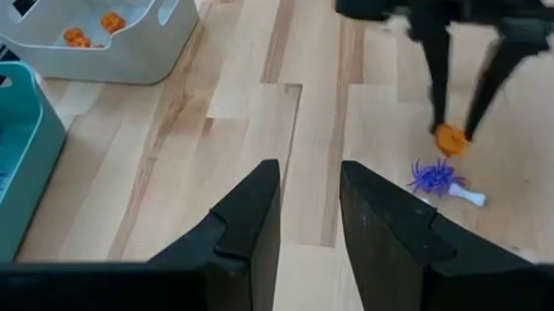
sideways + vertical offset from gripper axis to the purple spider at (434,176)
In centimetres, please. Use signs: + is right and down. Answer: (11.1, 10.0)
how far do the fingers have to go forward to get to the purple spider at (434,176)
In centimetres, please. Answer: 17.7
